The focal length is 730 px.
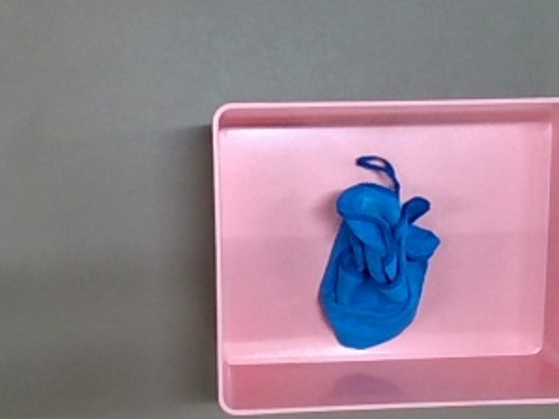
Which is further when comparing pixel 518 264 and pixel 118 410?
pixel 518 264

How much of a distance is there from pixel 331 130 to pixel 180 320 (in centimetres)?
21.7

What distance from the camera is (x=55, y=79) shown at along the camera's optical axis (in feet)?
2.009

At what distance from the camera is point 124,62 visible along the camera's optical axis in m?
0.620

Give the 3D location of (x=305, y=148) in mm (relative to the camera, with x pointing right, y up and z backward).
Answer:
(21, 53, -652)

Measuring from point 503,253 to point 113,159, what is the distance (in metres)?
0.363

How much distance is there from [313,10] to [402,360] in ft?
1.061

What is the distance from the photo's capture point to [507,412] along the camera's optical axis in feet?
2.288

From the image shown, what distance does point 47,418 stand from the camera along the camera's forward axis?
2.083 feet

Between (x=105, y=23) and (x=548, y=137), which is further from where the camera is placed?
(x=548, y=137)

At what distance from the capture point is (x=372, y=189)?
0.631m

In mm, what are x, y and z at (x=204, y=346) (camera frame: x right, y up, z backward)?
(-68, -125, -651)

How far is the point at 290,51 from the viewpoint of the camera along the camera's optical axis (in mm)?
640

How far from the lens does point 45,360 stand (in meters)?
0.631

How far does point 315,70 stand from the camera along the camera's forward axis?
2.114 ft

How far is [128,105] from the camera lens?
62.4 centimetres

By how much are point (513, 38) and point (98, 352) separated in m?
0.459

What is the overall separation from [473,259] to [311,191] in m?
0.162

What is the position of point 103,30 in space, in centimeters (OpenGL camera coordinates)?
(-15.1, 15.3, -61.5)

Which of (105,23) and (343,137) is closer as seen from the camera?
(105,23)

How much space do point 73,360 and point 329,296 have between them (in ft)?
0.782
